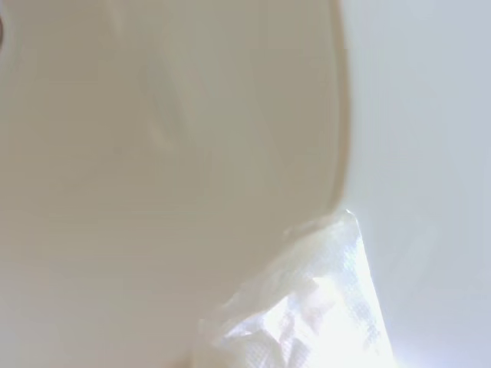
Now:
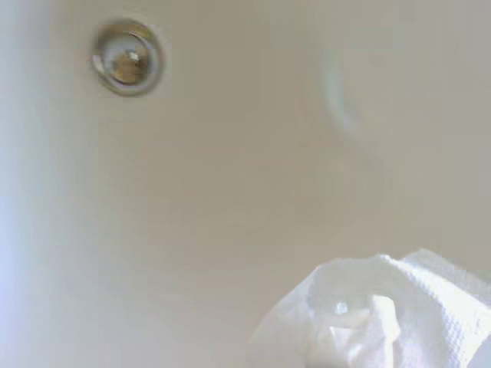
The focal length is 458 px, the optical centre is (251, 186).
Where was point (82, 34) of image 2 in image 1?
out of view
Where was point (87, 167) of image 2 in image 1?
out of view
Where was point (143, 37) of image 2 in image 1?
out of view
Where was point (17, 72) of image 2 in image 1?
out of view
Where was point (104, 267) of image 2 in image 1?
out of view
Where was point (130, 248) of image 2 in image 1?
out of view
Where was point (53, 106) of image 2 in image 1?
out of view
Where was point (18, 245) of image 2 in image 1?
out of view
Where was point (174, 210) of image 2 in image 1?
out of view
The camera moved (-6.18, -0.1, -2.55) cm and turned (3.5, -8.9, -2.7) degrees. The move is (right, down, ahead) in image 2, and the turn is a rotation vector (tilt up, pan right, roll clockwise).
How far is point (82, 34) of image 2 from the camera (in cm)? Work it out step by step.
In image 1: out of view, so can't triangulate
Depth by eye ≈ 33.0 cm
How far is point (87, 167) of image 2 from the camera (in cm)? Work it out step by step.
In image 1: out of view, so can't triangulate
Depth by eye ≈ 35.6 cm
